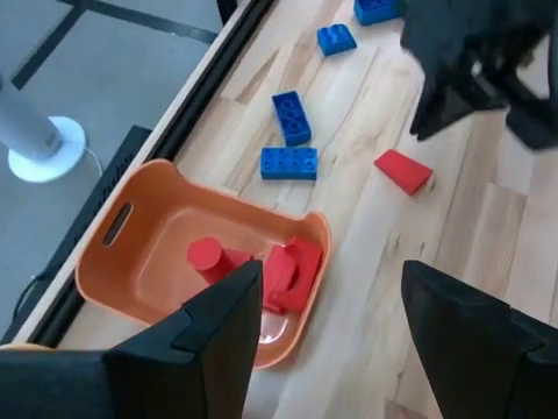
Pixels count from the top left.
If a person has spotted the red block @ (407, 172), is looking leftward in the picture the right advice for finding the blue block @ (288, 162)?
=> yes
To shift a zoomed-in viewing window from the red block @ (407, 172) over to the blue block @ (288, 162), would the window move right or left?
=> left
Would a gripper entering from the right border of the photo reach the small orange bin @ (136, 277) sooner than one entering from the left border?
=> no
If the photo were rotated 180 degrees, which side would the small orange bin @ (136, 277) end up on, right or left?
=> right
